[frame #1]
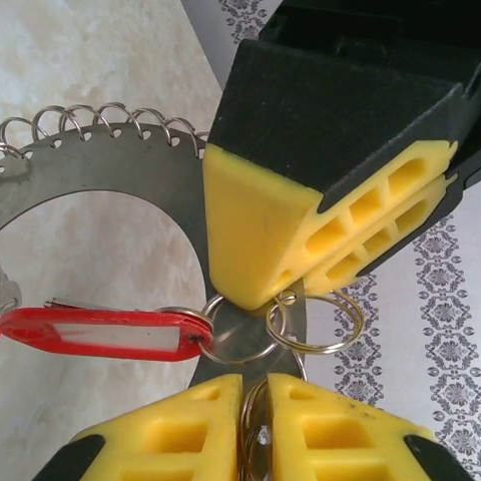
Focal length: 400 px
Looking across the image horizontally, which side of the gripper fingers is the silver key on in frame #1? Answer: Left.
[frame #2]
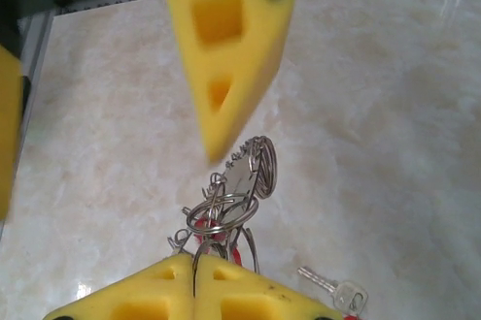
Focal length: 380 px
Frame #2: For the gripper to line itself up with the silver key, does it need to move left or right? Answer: Right.
